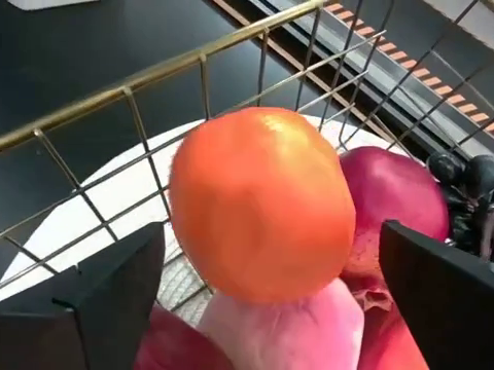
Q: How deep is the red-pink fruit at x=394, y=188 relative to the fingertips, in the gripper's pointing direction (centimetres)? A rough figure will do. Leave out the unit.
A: 6
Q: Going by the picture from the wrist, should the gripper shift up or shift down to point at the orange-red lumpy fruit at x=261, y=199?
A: up
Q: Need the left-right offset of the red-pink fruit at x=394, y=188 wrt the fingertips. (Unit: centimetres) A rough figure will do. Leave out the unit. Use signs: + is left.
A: -6
